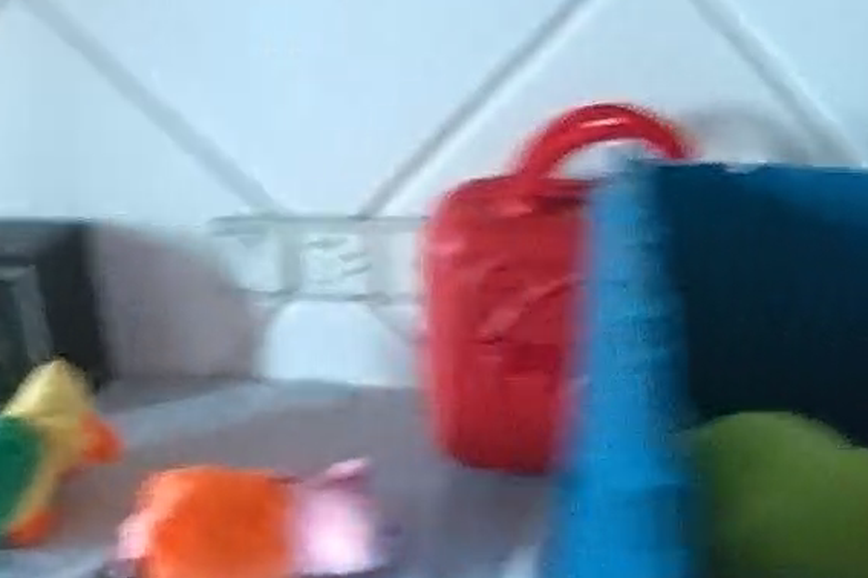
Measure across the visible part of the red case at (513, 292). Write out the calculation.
Physical span ~ 30.4 cm
Edge pixels: (446, 448), (595, 104)
Span in pixels = sqrt((595 - 446)**2 + (448 - 104)**2) = 375 px
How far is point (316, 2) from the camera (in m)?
0.804
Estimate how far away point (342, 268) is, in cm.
89.9
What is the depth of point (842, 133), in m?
0.745
